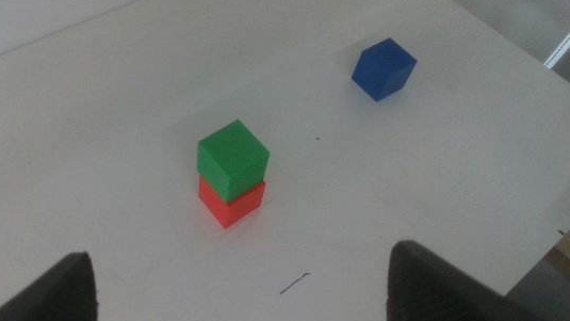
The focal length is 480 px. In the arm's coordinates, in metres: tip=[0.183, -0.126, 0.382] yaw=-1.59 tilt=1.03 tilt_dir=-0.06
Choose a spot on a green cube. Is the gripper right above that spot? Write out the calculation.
Green cube: at (232, 153)
Going straight down, the gripper lands: below the image
Error right in the image ≈ 0.012 m
Error up in the image ≈ 0.232 m
Image right, in the arm's axes = (cos(yaw), sin(yaw)) = (cos(-1.59), sin(-1.59)) = (-0.019, -1.000)
Image up, in the arm's axes = (-sin(yaw), cos(yaw)) = (1.000, -0.019)
Move = error right · image right + error up · image up = 0.012 · (-0.019, -1.000) + 0.232 · (1.000, -0.019) = (0.232, -0.016) m
Target = tip + move = (0.183, -0.126) + (0.232, -0.016) = (0.415, -0.142) m
Length of the move = √(0.232² + (-0.016)²) = 0.233 m
Lined up (within 0.02 m)? 0.233 ≥ 0.02, so no
